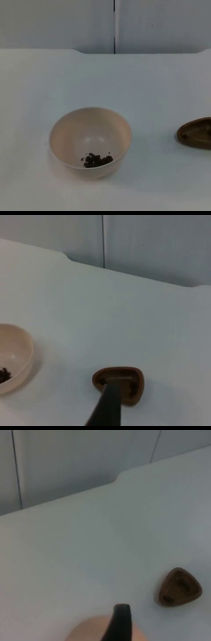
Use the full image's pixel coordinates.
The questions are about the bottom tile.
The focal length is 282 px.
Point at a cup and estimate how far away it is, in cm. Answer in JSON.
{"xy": [179, 586], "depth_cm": 58.8}
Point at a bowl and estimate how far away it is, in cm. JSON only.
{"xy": [86, 638], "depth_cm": 47.1}
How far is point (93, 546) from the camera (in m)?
0.628
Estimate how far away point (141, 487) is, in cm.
77.8
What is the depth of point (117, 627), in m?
0.095
